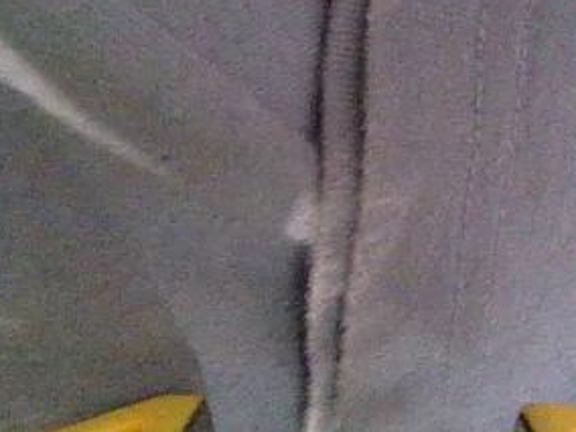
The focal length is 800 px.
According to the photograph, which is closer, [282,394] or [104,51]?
[104,51]

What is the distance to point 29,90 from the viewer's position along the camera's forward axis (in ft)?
0.266

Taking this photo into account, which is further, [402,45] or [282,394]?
[282,394]

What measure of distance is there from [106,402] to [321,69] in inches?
1.88

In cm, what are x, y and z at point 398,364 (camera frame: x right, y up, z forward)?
(1.6, -2.0, 11.2)

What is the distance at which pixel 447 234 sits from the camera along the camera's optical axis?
105 millimetres

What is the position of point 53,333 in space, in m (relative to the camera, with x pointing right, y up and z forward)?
(-0.026, -0.013, 0.095)

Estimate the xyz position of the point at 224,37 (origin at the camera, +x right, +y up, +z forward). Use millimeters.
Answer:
(-7, 19, 85)

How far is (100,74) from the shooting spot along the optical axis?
0.081 meters

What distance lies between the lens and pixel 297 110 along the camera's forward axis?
92mm

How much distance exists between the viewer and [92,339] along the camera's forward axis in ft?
0.317

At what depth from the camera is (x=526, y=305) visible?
0.116 m

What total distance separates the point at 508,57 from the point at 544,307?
0.041 m

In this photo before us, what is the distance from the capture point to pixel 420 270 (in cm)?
10.6

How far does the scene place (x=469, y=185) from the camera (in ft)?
0.335

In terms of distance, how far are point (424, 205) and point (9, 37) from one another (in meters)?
0.053

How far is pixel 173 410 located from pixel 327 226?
0.028 m

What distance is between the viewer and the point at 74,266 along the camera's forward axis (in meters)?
0.091

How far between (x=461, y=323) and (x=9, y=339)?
2.28 inches

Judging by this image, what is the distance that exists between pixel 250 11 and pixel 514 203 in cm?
4.6

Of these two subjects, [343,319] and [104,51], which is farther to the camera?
[343,319]
